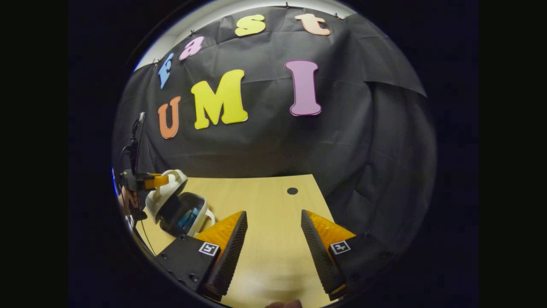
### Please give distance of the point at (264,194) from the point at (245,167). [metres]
Approximately 0.233 metres.

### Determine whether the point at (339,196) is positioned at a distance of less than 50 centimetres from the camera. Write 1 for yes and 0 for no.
0

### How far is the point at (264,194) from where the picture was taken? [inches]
It's roughly 28.3 inches from the lens.

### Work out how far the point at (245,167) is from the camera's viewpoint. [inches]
I'd estimate 33.0 inches.

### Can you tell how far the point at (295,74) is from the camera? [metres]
The point at (295,74) sits about 0.565 metres away.

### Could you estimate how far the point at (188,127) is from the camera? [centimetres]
74.0 centimetres.

